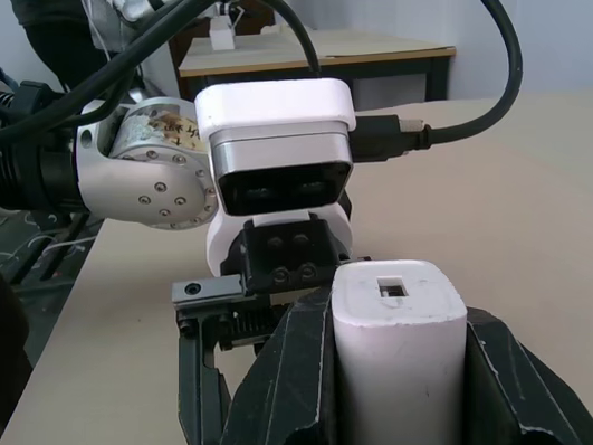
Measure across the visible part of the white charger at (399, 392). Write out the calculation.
True span ≈ 2.0 cm
Opposite edges: (343, 394), (461, 390)
Span in the image = √((461 - 343)² + (394 - 390)²) = 118 px
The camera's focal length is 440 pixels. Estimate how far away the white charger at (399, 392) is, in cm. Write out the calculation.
Distance from the camera = focal length × true span / span in the image = 440 × 2.0 / 118 = 7.5 cm
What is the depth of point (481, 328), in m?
0.075
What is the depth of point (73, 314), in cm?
26.3
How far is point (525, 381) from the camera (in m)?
0.063
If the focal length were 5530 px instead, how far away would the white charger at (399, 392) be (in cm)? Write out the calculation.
Distance from the camera = focal length × true span / span in the image = 5530 × 2.0 / 118 = 93.7 cm
